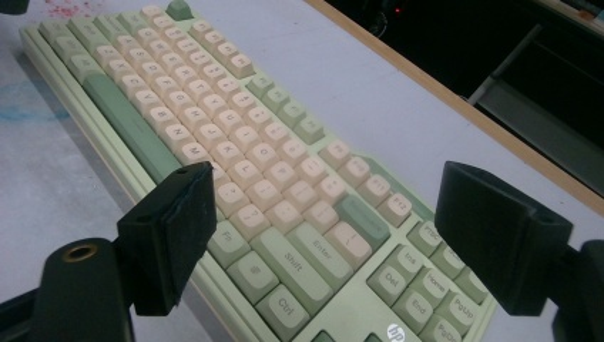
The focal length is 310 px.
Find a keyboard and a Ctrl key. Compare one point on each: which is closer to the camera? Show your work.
Keyboard: at (328, 267), depth: about 17.0 cm
Ctrl key: at (284, 314), depth: about 14.9 cm
Comparison: 14.9 < 17.0
Closer to the camera: Ctrl key
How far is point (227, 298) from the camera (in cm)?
15.3
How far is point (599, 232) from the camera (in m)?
0.328
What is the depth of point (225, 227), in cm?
16.8
